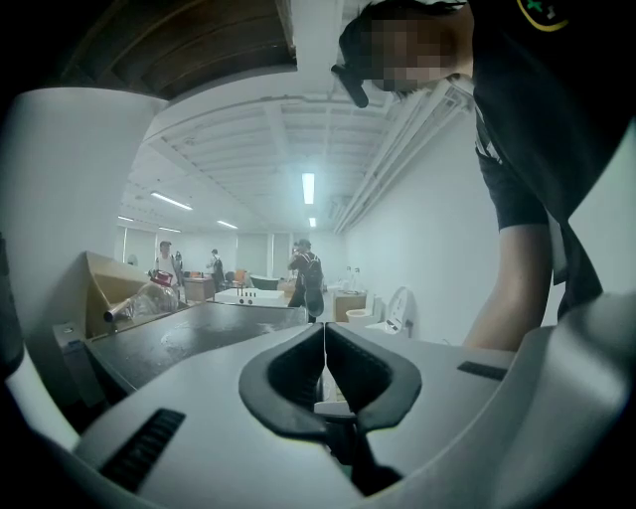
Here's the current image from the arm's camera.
> Identify whichever of pixel (191, 293) and pixel (339, 168) lies farther from the camera.
A) pixel (339, 168)
B) pixel (191, 293)
B
> Depth estimate for pixel (371, 123), please.
A) 2.38 m
B) 4.29 m
C) 0.74 m
D) 1.33 m
D
> Note to self: check how much farther pixel (341, 190) is from the camera than pixel (209, 154).
A) 0.68 m
B) 0.34 m
C) 1.34 m
D) 0.17 m
C
> Does pixel (317, 175) lie beyond 1 m of the camera?
A) No
B) Yes
B
> How far away from the viewer does pixel (279, 319) sit?
A) 0.55 m
B) 1.11 m
A
